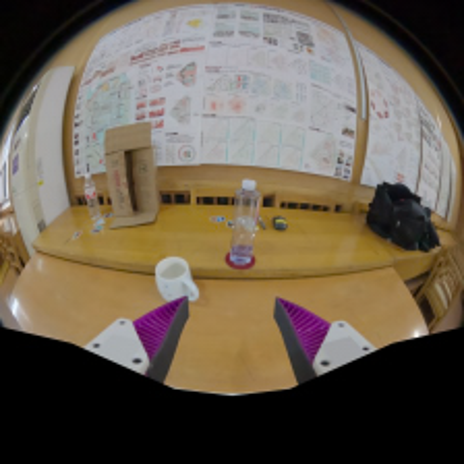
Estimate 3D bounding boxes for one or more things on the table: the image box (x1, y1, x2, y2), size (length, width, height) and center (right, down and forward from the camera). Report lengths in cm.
- white mug: [155, 257, 199, 300]; [10.1, 9.5, 9.6]; [-13.8, 13.5, 42.9] cm

